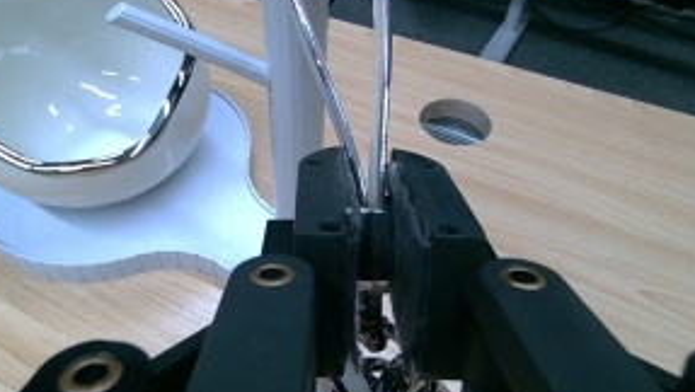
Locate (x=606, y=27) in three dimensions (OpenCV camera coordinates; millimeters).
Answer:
(842, -549, 1727)

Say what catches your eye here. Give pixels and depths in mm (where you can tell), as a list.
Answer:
- thin side peg (187,37): 156 mm
- upright post (296,68)
- white bowl (64,78): 301 mm

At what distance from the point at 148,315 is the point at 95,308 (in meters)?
0.03

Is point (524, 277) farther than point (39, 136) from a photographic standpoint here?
No

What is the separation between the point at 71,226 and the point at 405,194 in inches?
9.81

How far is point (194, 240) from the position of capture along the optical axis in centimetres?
27.8

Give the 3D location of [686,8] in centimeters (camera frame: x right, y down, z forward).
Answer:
(110.7, -61.5, 173.9)

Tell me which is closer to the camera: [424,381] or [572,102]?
[424,381]

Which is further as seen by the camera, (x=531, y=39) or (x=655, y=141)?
(x=531, y=39)

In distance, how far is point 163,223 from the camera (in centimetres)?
28.6

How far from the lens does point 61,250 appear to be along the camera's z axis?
27.1cm

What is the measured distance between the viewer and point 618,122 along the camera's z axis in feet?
1.24

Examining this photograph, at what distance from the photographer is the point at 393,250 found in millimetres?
96

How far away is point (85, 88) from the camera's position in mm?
309

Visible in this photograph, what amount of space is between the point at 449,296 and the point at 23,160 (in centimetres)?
22.5

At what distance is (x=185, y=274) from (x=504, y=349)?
240mm

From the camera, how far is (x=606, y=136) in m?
0.37

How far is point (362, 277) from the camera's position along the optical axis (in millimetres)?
96
